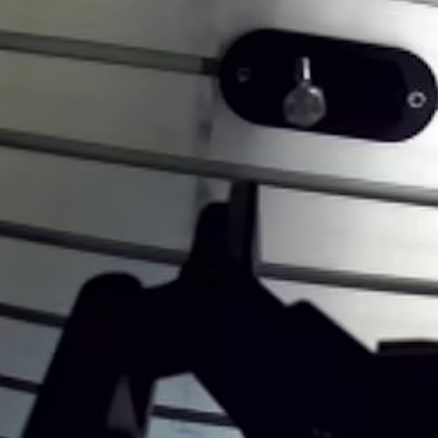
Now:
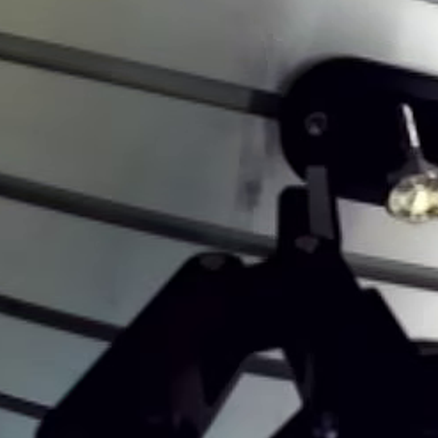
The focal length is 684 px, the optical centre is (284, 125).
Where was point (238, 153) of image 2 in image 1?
[194, 102]
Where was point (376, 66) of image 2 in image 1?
[283, 33]
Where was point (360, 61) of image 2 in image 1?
[272, 31]
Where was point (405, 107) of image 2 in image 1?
[304, 58]
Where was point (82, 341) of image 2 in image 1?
[96, 257]
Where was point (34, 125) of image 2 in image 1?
[54, 96]
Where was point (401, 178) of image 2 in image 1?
[291, 97]
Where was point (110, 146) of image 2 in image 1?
[108, 106]
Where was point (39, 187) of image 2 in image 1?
[60, 142]
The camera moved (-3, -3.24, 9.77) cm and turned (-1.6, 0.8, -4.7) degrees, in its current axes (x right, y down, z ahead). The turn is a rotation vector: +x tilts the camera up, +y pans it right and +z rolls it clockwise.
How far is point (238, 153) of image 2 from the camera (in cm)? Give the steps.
Same point in image 1: (194, 102)
Lens distortion: small
Without the rotation = (194, 102) rotated by (1.6, -0.8, 4.7) degrees = (187, 75)
Shift in y = 75 - 153 = -78 px
Pixels from centre = 75 - 125 = -50 px
Depth = (focal length * move down - pixels from centre * move ahead) / shift = (684 * (-3.24) - (-50) * 9.77) / (-78) = (-2216.16 - (-488.5)) / (-78) = -1727.66 / (-78) = 22.1 cm
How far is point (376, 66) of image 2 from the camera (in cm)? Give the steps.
Same point in image 1: (283, 33)
Lens distortion: small
Without the rotation = (283, 33) rotated by (1.6, -0.8, 4.7) degrees = (282, 13)
Shift in x = 282 - 376 = -94 px
Pixels from centre = 282 - 284 = -2 px
Depth = (focal length * move right - pixels from centre * move ahead) / shift = (684 * (-3) - (-2) * 9.77) / (-94) = (-2052 - (-19.54)) / (-94) = -2032.46 / (-94) = 21.6 cm
